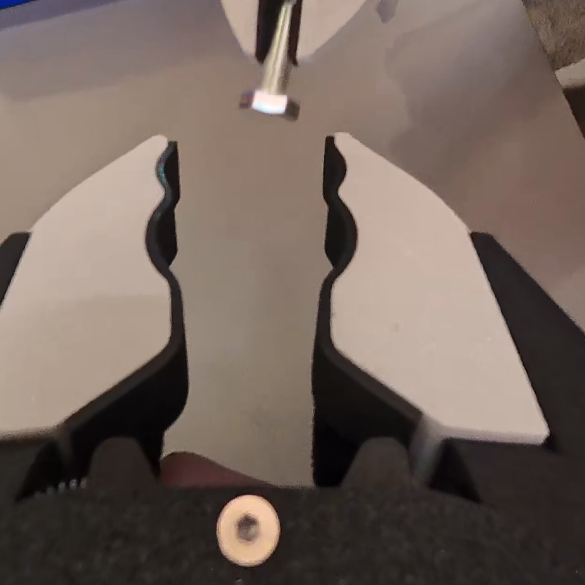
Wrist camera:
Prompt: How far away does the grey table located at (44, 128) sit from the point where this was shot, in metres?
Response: Approx. 0.315 m

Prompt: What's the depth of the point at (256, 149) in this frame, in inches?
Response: Approx. 10.8 in

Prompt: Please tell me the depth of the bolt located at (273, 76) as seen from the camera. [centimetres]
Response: Approx. 11.9 cm

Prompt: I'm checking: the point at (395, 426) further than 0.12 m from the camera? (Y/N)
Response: N

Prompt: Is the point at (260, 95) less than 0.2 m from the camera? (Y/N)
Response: Y

